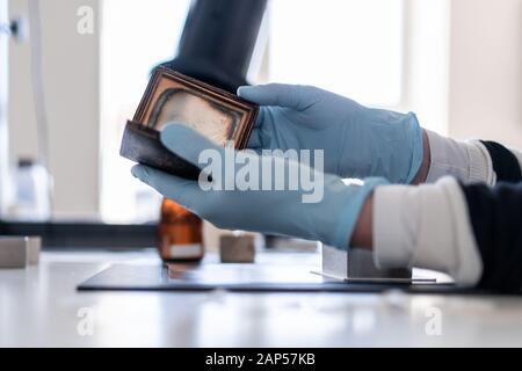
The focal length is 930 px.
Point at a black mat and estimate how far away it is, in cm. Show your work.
Location: (245, 281)
Opposite edges: (81, 284), (471, 291)
Size in pixels = sqrt((471 - 81)^2 + (291 - 284)^2) = 390 px
True size ≈ 35.4 cm
Distance = focal length * true size / size in pixels = 930 * 35.4 / 390 = 84.4 cm
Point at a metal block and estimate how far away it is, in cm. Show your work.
Location: (359, 267)
Opposite edges: (323, 259), (411, 278)
Size in pixels = sqrt((411 - 323)^2 + (278 - 259)^2) = 90 px
True size ≈ 8.3 cm
Distance = focal length * true size / size in pixels = 930 * 8.3 / 90 = 85.8 cm
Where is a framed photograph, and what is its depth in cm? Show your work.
Location: (189, 113)
Opposite edges: (123, 135), (254, 104)
Size in pixels = sqrt((254 - 123)^2 + (135 - 104)^2) = 135 px
True size ≈ 12.6 cm
Distance = focal length * true size / size in pixels = 930 * 12.6 / 135 = 86.8 cm
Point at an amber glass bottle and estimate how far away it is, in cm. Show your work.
Location: (180, 234)
Opposite edges: (169, 199), (188, 261)
Size in pixels = sqrt((188 - 169)^2 + (261 - 199)^2) = 65 px
True size ≈ 7.8 cm
Distance = focal length * true size / size in pixels = 930 * 7.8 / 65 = 111.6 cm
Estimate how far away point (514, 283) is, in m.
0.72
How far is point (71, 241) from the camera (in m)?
1.44
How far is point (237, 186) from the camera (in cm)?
78.1
